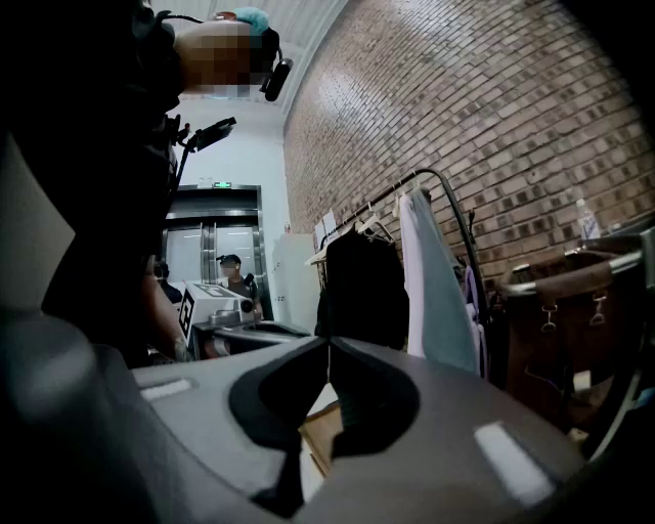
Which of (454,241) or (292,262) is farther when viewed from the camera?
(292,262)

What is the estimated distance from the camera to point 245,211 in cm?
252.5

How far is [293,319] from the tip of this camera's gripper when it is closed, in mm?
1774

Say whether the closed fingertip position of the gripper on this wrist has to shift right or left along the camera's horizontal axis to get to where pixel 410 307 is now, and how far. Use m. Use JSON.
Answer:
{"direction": "right", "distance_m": 0.233}

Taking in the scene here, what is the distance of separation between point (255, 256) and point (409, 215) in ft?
8.94

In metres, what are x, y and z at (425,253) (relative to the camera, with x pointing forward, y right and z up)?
(0.346, 0.234, 0.021)

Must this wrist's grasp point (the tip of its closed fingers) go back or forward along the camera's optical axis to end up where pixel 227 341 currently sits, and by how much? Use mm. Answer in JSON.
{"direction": "forward", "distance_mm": 30}

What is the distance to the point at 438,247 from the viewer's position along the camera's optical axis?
0.32m

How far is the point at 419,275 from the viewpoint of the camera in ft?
1.22

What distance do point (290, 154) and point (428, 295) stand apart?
10.979 feet

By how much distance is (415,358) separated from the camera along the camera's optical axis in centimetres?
7.1

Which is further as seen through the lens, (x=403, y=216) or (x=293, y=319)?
(x=293, y=319)

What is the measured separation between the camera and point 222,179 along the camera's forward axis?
2353 millimetres

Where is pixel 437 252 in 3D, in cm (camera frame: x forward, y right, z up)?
(31.9, 25.1, 2.3)

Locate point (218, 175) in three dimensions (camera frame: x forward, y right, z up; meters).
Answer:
(2.324, -2.096, 1.629)

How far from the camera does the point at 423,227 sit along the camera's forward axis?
1.143ft

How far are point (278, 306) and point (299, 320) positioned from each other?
23.41 inches

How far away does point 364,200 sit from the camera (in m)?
1.13

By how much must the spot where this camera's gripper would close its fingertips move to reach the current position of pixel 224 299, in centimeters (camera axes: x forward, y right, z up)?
(7.8, -13.6, 0.2)

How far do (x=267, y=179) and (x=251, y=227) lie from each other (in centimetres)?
103.6

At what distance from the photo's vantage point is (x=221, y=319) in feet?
0.53

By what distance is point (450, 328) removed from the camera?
28.6cm

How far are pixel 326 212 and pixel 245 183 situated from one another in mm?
2044

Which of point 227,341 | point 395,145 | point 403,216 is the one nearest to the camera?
point 227,341

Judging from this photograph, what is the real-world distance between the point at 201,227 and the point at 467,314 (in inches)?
130.67

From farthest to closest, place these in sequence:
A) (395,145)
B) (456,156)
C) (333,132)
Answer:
(333,132) → (395,145) → (456,156)

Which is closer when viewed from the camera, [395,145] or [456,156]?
[456,156]
